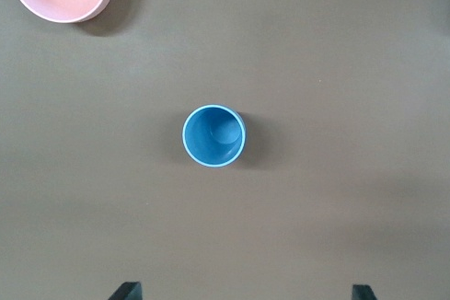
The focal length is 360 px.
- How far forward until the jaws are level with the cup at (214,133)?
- 0.398 metres
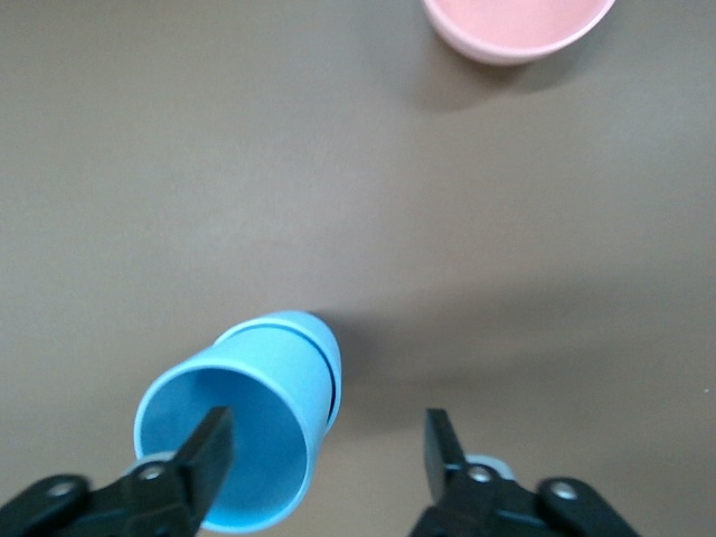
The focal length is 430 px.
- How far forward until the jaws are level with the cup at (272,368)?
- 0.026 metres
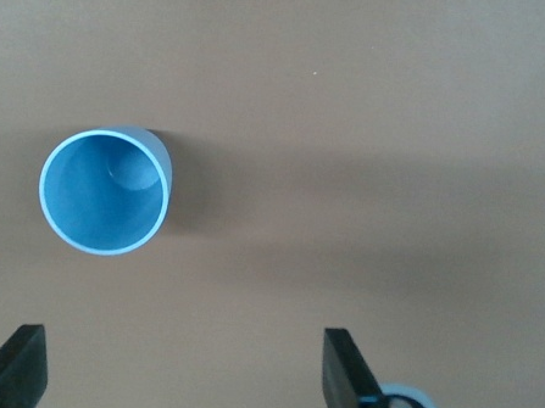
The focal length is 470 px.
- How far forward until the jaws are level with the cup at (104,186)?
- 0.214 metres
